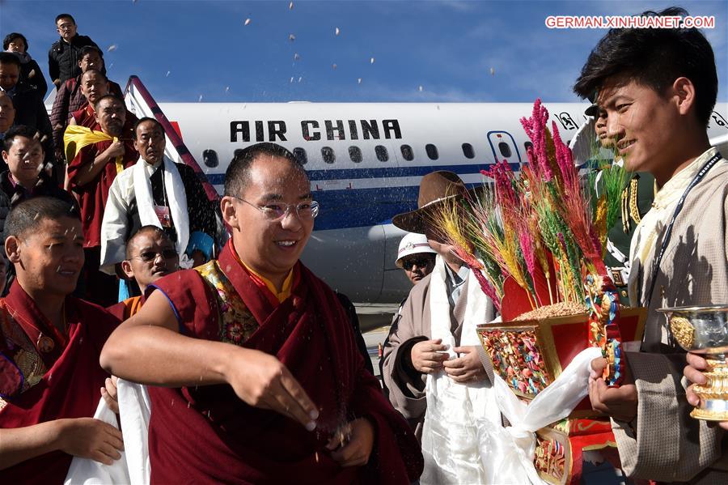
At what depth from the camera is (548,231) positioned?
2195 millimetres

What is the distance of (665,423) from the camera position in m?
1.89

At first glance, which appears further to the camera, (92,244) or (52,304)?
(92,244)

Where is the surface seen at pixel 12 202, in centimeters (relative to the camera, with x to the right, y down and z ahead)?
(-238, -27, 477)

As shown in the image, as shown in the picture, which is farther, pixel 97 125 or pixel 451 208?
pixel 97 125

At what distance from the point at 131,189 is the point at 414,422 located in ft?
9.45

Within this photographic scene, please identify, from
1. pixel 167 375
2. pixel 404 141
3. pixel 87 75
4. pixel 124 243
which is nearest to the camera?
pixel 167 375

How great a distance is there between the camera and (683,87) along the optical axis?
83.3 inches

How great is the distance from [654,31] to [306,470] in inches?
66.2

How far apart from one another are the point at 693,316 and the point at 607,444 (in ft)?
2.05

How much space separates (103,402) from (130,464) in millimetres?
338

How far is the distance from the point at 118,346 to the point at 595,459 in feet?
5.05

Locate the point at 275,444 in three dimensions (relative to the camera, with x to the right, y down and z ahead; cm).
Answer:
(-24, 55, 194)

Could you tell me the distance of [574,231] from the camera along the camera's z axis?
6.91 ft

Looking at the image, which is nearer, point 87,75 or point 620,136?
point 620,136

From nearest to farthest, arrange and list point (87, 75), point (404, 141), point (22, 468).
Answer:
point (22, 468) → point (87, 75) → point (404, 141)

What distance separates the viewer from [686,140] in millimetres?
2129

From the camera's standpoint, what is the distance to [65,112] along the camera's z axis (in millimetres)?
7363

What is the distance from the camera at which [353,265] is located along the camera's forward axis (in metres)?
12.6

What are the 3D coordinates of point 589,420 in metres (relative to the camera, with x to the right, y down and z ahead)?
(0.70, 0.55, 2.17)

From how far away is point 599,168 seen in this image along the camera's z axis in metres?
2.25

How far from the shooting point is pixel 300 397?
1.56 metres

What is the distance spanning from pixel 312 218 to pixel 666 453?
1.19 meters
